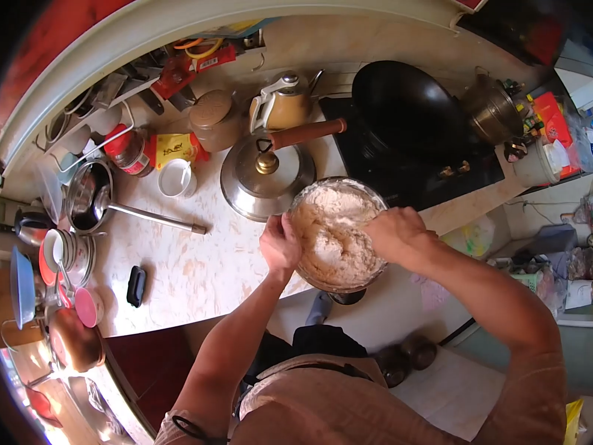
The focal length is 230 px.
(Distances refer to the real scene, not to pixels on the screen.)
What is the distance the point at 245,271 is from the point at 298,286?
12.9cm

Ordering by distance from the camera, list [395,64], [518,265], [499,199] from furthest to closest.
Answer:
1. [518,265]
2. [499,199]
3. [395,64]

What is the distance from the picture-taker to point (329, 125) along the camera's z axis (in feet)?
1.31

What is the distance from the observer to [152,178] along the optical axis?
57.3 centimetres

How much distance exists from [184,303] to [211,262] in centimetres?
13.6

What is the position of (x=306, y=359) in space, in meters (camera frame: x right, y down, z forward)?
(0.013, 0.271, 0.392)

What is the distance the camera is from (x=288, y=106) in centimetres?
51.6

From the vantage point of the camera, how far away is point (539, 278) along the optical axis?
1.674ft

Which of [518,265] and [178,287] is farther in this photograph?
[518,265]

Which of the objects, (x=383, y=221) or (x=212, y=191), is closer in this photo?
(x=383, y=221)

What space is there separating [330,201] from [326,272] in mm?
152

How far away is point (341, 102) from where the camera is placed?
2.075 feet

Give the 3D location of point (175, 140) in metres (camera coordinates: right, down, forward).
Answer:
(-0.353, -0.231, 0.556)

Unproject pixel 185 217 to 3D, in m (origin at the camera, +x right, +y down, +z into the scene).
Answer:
(-0.287, -0.012, 0.538)

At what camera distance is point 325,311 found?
3.781ft

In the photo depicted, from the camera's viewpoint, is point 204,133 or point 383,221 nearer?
point 383,221

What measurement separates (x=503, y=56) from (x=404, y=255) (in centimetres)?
104.1

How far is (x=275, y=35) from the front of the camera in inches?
16.57

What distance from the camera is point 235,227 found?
0.54 metres

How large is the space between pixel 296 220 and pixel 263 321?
220 millimetres

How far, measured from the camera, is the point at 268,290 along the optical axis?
37.5 centimetres

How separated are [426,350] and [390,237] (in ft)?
3.53

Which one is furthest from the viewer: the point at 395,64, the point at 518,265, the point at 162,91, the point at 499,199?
the point at 518,265
